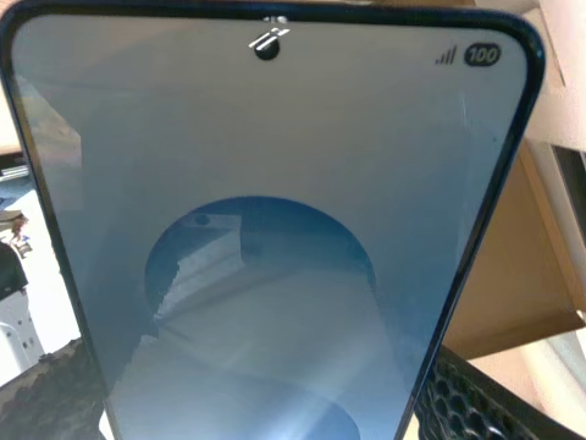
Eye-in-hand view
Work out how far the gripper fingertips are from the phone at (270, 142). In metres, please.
Around 0.057 m to the phone at (270, 142).
